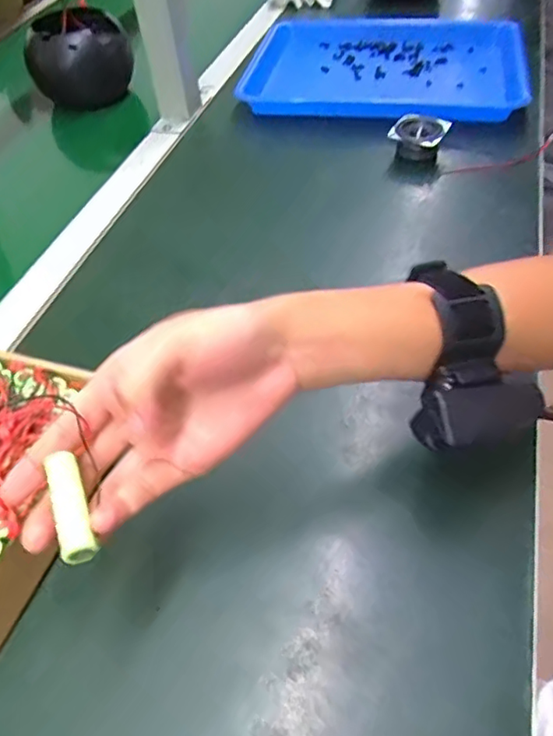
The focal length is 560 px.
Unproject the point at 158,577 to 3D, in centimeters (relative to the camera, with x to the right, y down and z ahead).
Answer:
(-6.9, 12.4, 33.3)

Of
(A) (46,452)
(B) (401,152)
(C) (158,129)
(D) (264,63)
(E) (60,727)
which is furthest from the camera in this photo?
(D) (264,63)

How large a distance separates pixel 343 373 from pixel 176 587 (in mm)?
162

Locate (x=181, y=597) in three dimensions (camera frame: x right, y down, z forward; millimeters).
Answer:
(-55, 134, 330)

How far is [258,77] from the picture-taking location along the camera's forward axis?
2.392 feet

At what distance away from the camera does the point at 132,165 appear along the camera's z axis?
655mm

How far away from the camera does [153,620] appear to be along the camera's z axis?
323mm

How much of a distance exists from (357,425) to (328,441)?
25 mm

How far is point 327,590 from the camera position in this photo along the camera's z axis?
318mm

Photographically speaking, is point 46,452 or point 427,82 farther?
point 427,82

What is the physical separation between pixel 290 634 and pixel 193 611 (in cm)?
6.0

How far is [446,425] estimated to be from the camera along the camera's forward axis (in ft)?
0.94

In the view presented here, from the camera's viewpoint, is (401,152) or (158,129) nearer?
(401,152)

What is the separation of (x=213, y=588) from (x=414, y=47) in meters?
0.73

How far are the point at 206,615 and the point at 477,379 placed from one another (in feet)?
0.67

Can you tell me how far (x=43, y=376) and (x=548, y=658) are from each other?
1.07 m

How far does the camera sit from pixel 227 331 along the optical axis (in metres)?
0.25

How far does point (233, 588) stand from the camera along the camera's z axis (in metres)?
0.33

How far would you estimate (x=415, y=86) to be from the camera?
2.270 feet

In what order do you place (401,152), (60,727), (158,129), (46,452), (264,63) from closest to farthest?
1. (46,452)
2. (60,727)
3. (401,152)
4. (158,129)
5. (264,63)

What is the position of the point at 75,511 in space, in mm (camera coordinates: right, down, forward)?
(-88, 63, 248)

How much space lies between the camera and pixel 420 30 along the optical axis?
0.74 m

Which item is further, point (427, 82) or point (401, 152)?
point (427, 82)
